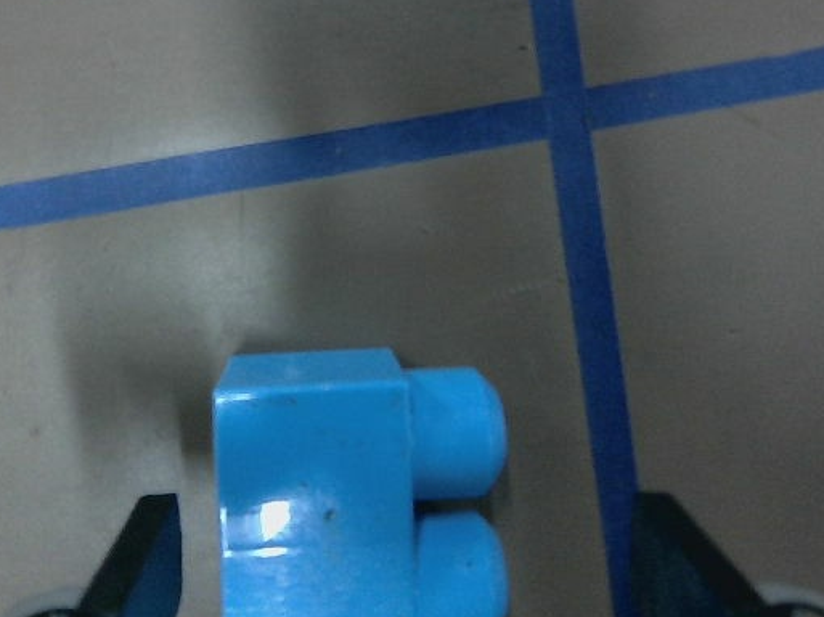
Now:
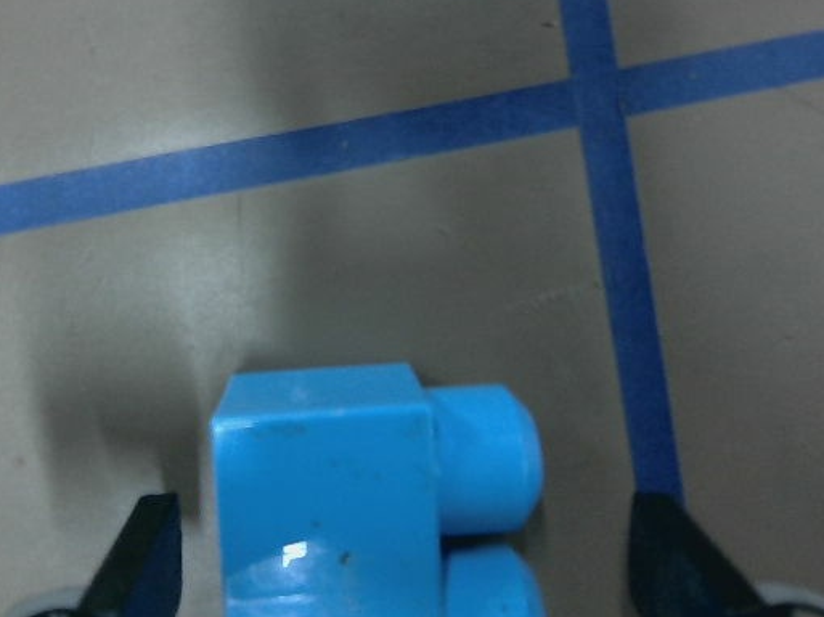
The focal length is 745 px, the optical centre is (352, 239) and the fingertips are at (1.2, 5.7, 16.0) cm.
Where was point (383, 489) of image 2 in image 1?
[365, 455]
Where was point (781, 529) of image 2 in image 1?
[726, 505]
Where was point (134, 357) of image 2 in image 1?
[143, 338]
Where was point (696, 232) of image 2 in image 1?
[652, 235]
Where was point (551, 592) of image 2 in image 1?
[514, 555]
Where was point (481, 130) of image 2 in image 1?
[461, 141]
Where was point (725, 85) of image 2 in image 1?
[681, 105]
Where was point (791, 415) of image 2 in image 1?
[735, 402]
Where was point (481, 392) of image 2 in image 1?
[453, 373]
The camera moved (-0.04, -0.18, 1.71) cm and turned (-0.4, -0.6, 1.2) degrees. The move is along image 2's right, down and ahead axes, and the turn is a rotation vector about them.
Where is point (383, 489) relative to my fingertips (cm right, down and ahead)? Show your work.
Same point in image 1: (365, 455)
Lens distortion: small
Without the rotation = (365, 455) rotated by (0.4, 0.6, -1.2) degrees = (377, 449)
Disparity in y = 449 - 489 = -40 px
Pixels from centre = 449 - 239 = 210 px
Depth = (focal length * move down - pixels from centre * move ahead) / disparity = (745 * (-0.18) - 210 * 1.71) / (-40) = (-134.1 - 359.1) / (-40) = -493.2 / (-40) = 12.3 cm
Right of the camera = (x - centre x) * depth / focal length = (383 - 352) * 12.3 / 745 = 0.5 cm
Down from the camera = (y - centre y) * depth / focal length = (489 - 239) * 12.3 / 745 = 4.1 cm
Offset = (right, down, depth) - fingertips = (0.5, 4.1, 12.3) - (1.2, 5.7, 16.0) = (-0.7, -1.6, -3.7) cm
Between the fingers? no
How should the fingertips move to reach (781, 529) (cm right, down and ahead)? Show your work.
Same point in image 1: (726, 505)
Lens distortion: small
Without the rotation = (726, 505) rotated by (0.4, 0.6, -1.2) degrees = (740, 493)
Disparity in x = 740 - 781 = -41 px
Pixels from centre = 740 - 352 = 388 px
Depth = (focal length * move right - pixels from centre * move ahead) / disparity = (745 * (-0.04) - 388 * 1.71) / (-41) = (-29.8 - 663.48) / (-41) = -693.28 / (-41) = 16.9 cm
Right of the camera = (x - centre x) * depth / focal length = (781 - 352) * 16.9 / 745 = 9.7 cm
Down from the camera = (y - centre y) * depth / focal length = (529 - 239) * 16.9 / 745 = 6.6 cm
Offset = (right, down, depth) - fingertips = (9.7, 6.6, 16.9) - (1.2, 5.7, 16.0) = (8.5, 0.9, 0.9) cm
Between the fingers? no
